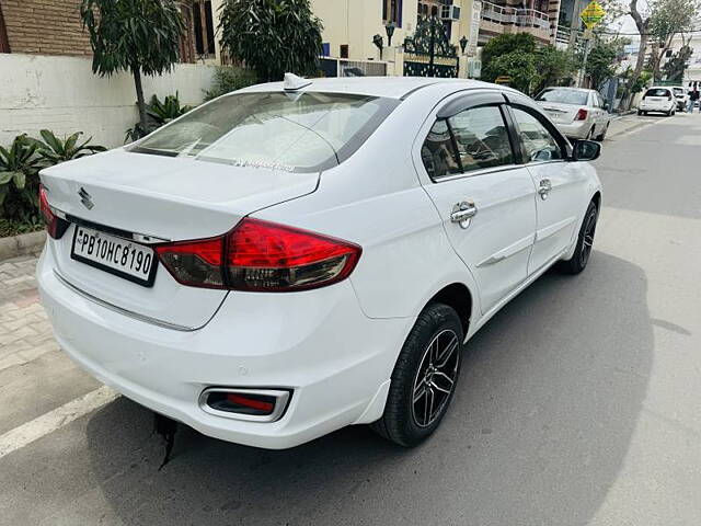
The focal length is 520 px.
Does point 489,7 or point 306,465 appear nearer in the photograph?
point 306,465

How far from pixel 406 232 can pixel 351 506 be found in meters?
1.16

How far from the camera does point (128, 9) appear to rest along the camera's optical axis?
20.3ft

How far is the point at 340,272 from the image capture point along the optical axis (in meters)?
1.83

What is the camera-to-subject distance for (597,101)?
1455 cm

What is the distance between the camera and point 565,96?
14.2 m

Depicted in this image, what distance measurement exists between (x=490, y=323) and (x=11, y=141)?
5.61 m

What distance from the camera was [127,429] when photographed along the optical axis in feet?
8.64

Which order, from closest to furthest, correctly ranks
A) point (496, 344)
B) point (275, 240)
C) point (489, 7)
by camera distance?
point (275, 240)
point (496, 344)
point (489, 7)

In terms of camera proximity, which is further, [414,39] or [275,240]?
[414,39]

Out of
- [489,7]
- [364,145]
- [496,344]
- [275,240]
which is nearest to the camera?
[275,240]

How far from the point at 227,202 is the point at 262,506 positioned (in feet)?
4.22

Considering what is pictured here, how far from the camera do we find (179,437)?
257 centimetres

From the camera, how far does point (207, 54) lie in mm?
16812

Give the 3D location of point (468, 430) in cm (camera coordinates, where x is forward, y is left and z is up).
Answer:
(268, -60, -85)

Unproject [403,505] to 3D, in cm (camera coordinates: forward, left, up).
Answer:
(219, -22, -102)

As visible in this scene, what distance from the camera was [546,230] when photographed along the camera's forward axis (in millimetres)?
3586

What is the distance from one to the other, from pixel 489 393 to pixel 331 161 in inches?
66.8

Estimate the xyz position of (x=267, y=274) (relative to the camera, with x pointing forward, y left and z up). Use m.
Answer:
(1.74, 0.27, -0.04)

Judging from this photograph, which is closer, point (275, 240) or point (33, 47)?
point (275, 240)

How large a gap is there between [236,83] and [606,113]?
11622mm

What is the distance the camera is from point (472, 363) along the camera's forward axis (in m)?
3.30

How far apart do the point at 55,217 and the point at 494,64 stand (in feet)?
71.7
